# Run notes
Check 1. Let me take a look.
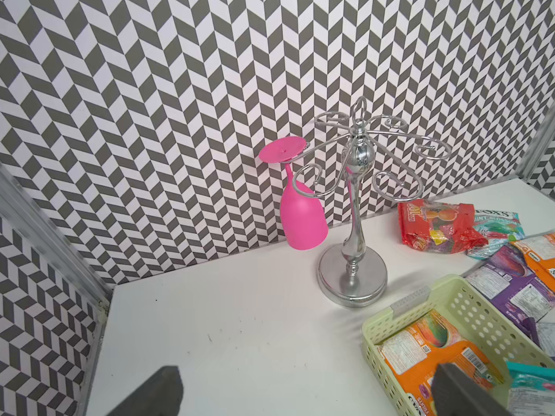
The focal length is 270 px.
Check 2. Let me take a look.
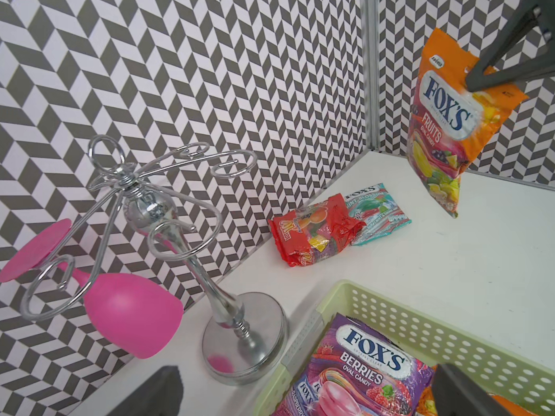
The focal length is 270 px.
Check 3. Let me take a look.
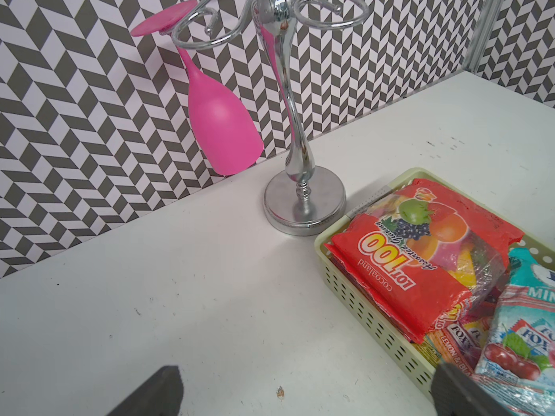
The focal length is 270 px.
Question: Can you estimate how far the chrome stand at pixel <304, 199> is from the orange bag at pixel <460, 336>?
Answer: 28.1 cm

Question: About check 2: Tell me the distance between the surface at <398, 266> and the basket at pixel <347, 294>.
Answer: 14.7 cm

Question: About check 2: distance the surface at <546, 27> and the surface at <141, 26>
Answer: 43.6 cm

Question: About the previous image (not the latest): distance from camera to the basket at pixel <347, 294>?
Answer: 39.3 cm

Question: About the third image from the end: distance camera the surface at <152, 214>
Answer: 54.7 cm

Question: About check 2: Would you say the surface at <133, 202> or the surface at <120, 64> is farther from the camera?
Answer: the surface at <120, 64>

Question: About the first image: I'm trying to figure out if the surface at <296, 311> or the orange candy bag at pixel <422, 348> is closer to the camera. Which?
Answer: the orange candy bag at pixel <422, 348>

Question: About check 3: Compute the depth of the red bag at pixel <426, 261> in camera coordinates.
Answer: 26.2 cm

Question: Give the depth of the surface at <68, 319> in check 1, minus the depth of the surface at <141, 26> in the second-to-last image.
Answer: 16.0 cm

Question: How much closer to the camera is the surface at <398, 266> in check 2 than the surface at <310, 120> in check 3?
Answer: 10.6 cm

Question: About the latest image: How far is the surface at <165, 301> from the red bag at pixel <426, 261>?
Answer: 35.5 cm

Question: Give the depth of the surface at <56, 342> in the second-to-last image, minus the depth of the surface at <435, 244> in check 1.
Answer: -14.8 cm

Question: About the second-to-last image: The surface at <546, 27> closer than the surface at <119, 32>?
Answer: yes

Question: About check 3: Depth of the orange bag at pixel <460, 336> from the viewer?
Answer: 24.1 cm

